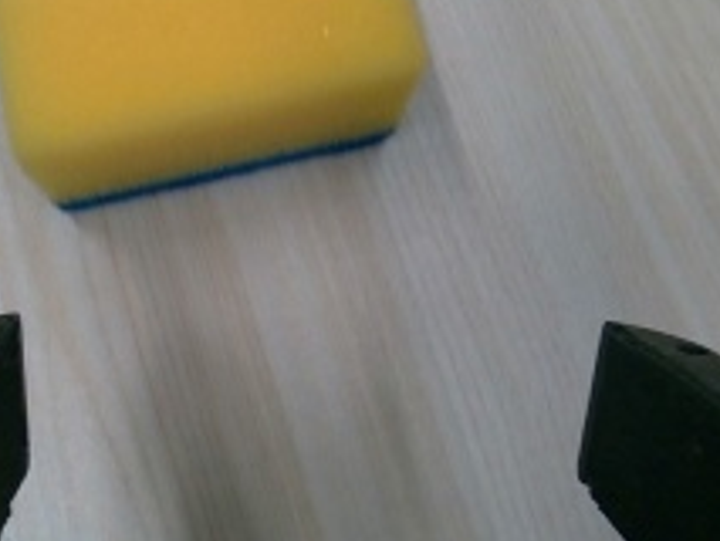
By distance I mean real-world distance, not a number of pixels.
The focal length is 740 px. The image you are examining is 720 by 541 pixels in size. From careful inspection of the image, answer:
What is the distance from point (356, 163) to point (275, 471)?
65 mm

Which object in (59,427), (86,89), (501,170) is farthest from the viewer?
(501,170)

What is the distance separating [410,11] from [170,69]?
0.04 metres

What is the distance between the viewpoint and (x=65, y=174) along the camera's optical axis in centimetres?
12.0

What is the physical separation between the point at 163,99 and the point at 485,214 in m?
0.07

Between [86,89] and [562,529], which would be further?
[562,529]

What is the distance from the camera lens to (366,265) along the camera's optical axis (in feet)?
0.50

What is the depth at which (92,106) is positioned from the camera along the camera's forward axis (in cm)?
11.3

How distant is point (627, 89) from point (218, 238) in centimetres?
9.2

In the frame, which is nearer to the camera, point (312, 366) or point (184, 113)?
point (184, 113)

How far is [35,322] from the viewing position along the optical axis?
139 millimetres

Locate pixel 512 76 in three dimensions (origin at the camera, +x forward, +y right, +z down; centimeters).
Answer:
(16.4, 3.1, -4.1)

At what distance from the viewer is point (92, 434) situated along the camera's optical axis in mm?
137

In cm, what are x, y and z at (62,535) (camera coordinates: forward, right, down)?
(13.3, -5.7, 5.1)

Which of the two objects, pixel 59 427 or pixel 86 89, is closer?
pixel 86 89

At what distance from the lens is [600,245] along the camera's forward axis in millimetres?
160

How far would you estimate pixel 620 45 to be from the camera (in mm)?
169

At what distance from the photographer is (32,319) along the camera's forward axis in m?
0.14

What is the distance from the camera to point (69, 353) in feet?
0.46

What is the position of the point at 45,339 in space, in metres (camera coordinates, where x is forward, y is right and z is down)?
(0.139, -0.063, 0.014)

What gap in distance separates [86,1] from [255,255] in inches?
2.26

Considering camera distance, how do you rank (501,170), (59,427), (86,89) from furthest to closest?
(501,170)
(59,427)
(86,89)
